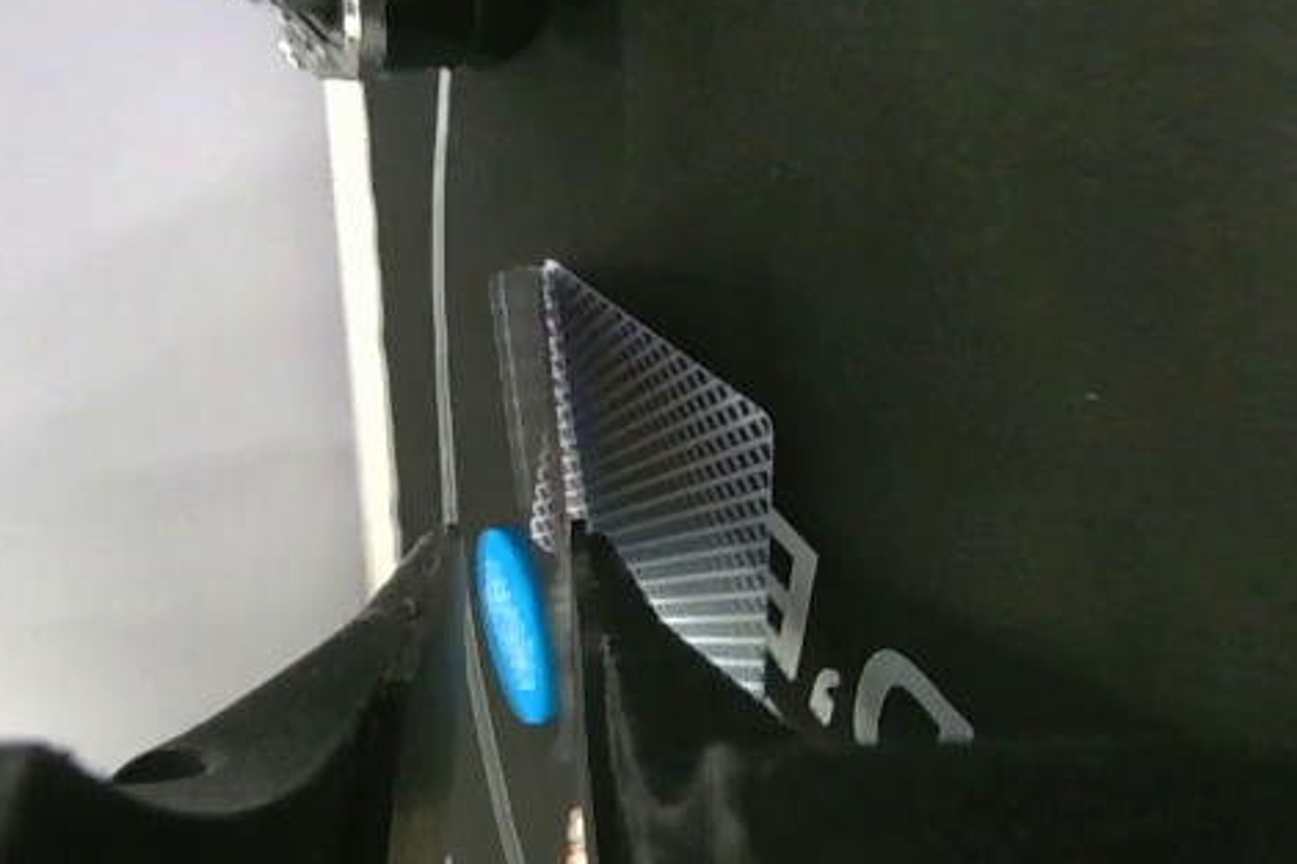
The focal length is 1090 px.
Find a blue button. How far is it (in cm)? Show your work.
Location: (514, 616)
Edges: (497, 527), (536, 725)
Apparent span = √((536 - 497)² + (725 - 527)²) = 202 px
Actual span ≈ 5.0 cm
Depth = focal length · actual span / apparent span = 1090 · 5.0 / 202 = 27.0 cm
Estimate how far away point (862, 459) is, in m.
0.122
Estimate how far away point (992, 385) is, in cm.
9.9
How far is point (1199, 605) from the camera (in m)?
0.081
